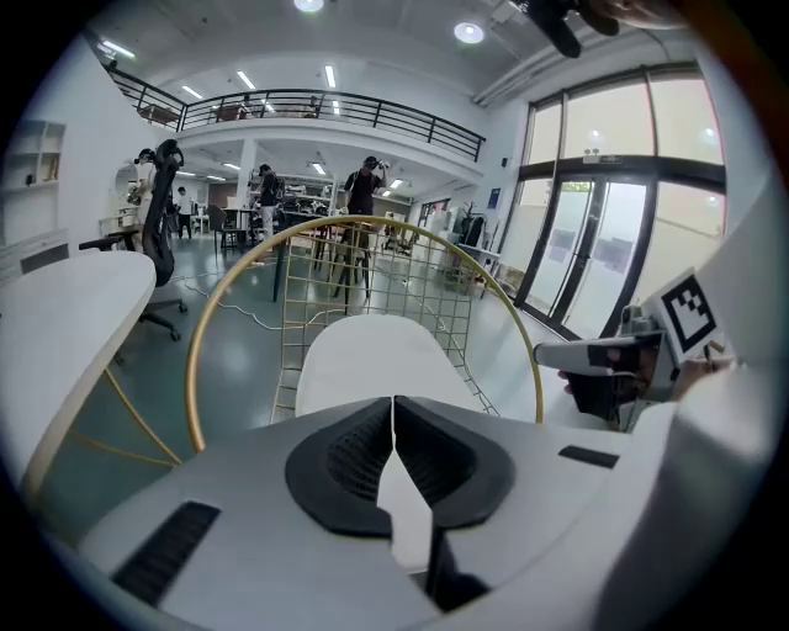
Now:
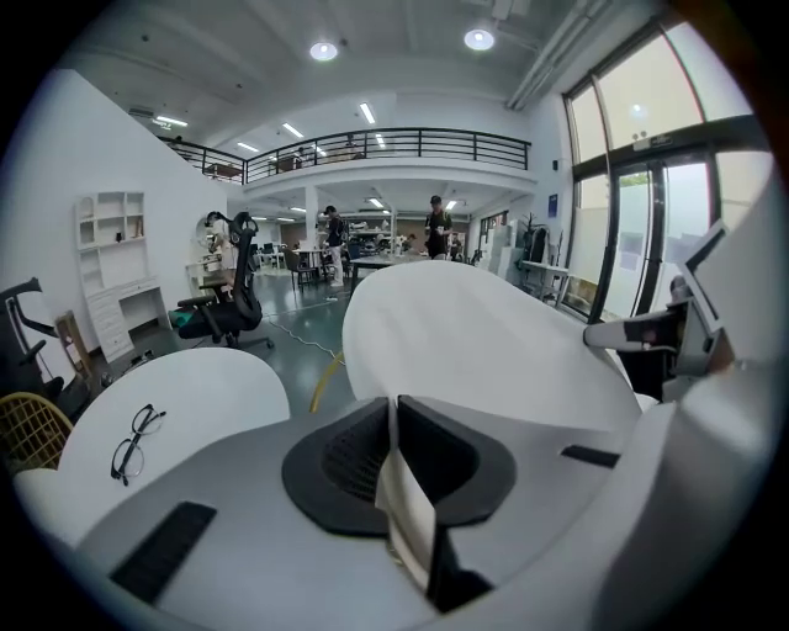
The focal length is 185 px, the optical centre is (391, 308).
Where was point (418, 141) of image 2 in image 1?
[376, 112]
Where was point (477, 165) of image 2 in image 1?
[430, 148]
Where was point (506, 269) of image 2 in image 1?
[441, 251]
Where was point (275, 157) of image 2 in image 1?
[219, 104]
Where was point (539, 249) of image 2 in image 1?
[475, 235]
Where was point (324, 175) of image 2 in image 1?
[268, 130]
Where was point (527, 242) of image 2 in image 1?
[464, 227]
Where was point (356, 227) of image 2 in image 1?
[294, 190]
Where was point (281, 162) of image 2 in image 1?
[224, 110]
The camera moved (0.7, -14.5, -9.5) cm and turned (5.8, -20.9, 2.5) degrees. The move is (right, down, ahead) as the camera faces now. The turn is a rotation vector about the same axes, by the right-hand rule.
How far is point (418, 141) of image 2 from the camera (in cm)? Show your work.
Same point in image 1: (376, 112)
Lens distortion: too large to triangulate
Estimated depth ≈ 322.5 cm
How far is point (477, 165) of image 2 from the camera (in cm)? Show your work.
Same point in image 1: (430, 148)
Lens distortion: too large to triangulate
Estimated depth ≈ 304.2 cm
